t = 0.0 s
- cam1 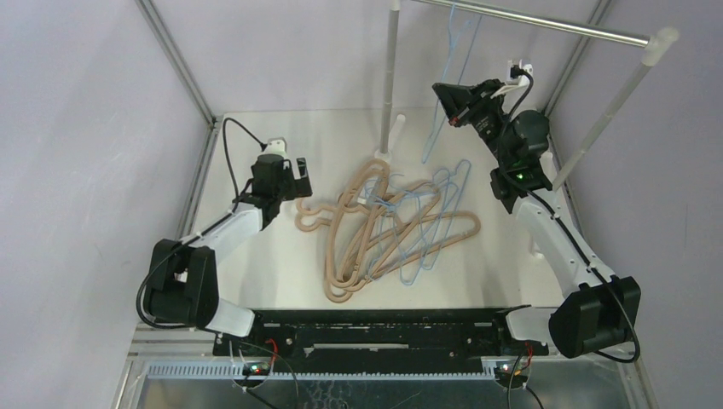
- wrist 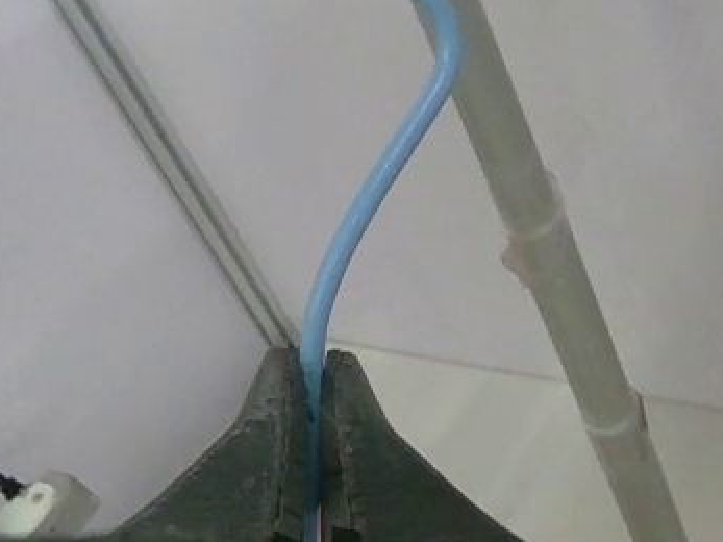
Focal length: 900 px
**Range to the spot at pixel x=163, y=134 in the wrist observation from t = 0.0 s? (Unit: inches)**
36.4

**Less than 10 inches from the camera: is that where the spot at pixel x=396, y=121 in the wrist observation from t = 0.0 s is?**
no

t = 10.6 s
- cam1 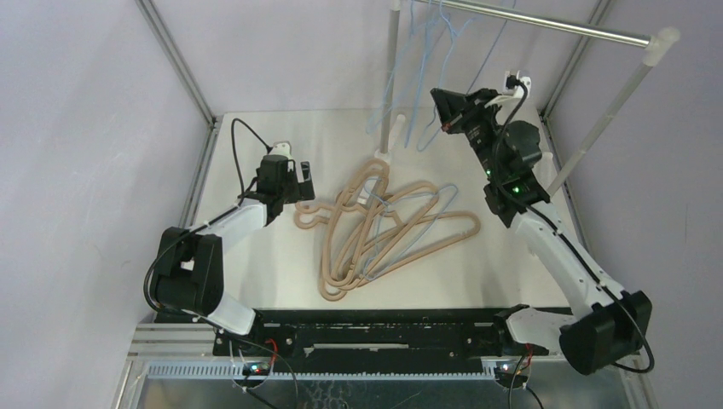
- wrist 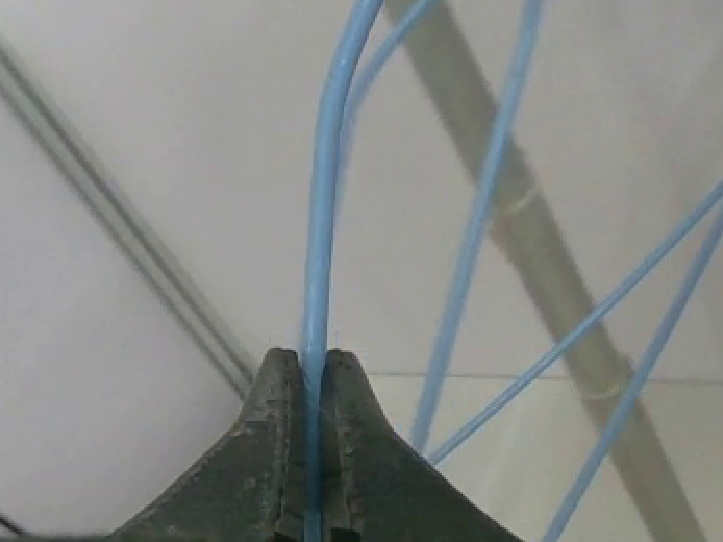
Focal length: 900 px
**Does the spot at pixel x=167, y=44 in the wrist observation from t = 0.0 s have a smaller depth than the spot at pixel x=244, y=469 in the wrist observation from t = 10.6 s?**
no

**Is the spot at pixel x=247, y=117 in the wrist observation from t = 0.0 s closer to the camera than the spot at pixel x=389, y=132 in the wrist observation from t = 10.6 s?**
no

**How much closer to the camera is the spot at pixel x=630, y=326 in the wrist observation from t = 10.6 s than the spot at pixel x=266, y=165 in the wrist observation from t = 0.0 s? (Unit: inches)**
6.4

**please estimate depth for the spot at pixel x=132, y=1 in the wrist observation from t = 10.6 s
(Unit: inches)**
28.2

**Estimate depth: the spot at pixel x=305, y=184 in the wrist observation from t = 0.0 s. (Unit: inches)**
32.9

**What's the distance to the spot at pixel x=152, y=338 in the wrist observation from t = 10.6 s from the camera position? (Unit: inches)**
38.6

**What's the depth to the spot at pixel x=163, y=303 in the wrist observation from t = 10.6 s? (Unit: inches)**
38.9

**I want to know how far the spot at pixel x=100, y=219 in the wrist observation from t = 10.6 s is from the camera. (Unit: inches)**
36.8

